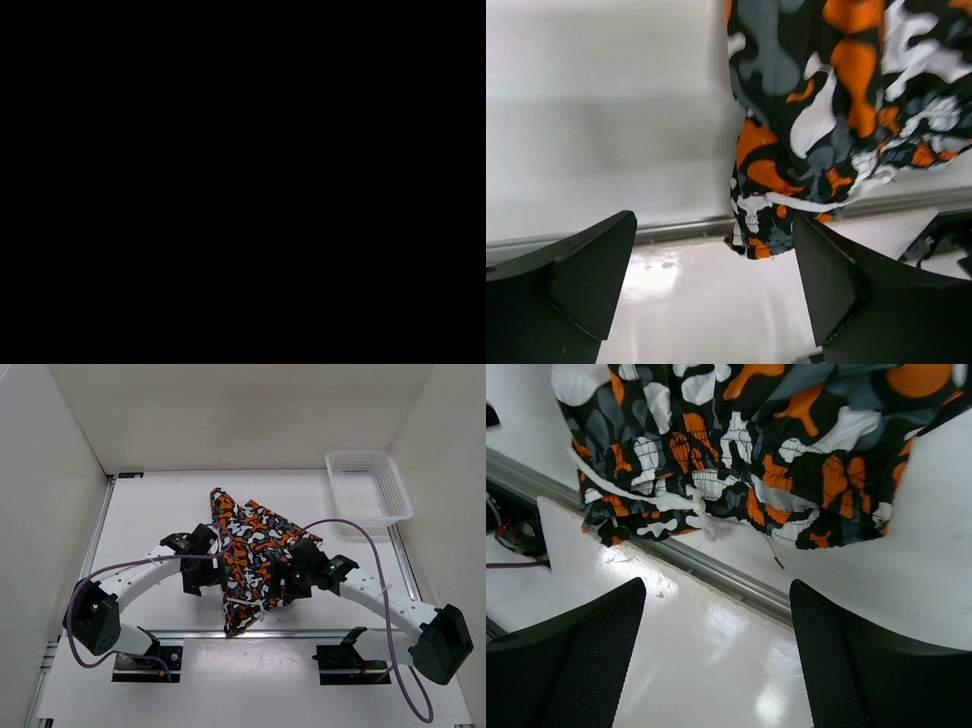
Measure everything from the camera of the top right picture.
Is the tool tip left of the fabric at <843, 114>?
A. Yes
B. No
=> A
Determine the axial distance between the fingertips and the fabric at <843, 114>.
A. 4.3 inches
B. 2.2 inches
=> B
